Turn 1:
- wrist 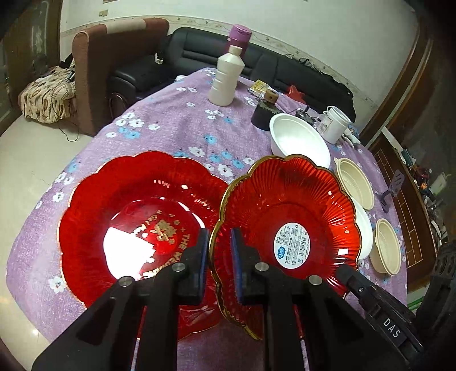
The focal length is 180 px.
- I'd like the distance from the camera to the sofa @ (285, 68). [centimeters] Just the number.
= 115.8
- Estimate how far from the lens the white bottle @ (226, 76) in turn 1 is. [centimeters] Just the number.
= 36.1
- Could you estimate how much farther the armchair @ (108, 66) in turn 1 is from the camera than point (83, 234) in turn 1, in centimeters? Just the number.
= 70.8
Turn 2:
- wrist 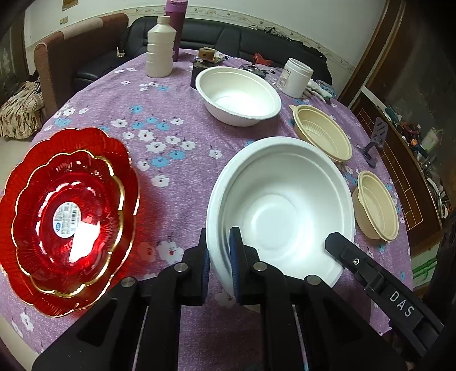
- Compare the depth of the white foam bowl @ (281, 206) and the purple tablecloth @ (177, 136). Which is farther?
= purple tablecloth
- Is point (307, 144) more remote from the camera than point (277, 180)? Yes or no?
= no
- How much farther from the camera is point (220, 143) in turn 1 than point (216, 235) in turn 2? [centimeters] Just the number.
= 22.9
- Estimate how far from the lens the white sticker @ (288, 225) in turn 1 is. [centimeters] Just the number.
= 15.8
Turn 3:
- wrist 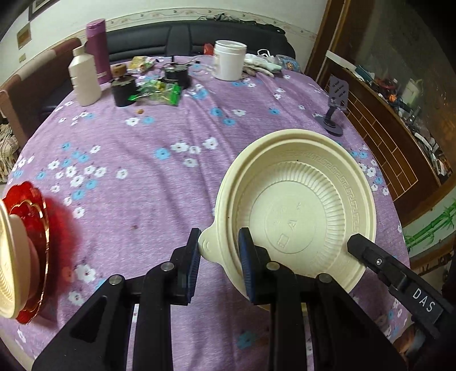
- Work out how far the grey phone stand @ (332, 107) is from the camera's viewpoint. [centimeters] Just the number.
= 33.0
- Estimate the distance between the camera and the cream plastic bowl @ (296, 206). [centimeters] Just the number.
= 16.2
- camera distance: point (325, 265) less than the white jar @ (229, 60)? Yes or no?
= yes
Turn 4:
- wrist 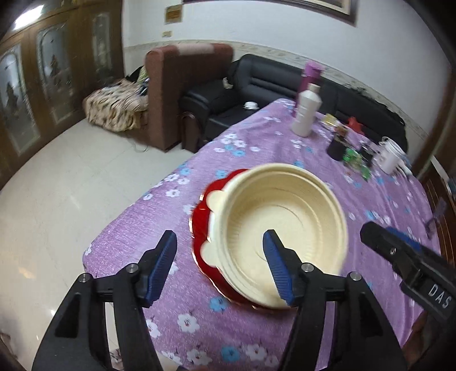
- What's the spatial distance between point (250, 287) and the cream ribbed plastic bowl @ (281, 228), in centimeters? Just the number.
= 9.2
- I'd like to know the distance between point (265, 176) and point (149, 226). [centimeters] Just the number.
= 16.9
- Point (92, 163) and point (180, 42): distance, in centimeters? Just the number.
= 185.0
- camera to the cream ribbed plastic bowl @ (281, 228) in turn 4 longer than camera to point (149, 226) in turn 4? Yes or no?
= no
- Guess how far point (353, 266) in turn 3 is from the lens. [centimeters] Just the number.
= 11.0
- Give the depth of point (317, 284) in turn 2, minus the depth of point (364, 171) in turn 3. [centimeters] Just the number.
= -23.5
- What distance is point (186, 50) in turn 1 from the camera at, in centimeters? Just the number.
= 118.1
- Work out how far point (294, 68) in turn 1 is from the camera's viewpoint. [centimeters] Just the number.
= 115.1
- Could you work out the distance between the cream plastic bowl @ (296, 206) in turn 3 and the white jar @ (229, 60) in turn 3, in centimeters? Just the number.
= 40.6
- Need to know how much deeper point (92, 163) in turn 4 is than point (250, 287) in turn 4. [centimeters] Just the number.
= 127.5
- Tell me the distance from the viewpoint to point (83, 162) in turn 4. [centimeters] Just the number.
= 140.9
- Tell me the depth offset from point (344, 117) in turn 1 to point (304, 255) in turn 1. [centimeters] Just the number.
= -29.8
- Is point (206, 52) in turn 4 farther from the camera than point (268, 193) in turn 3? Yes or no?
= yes
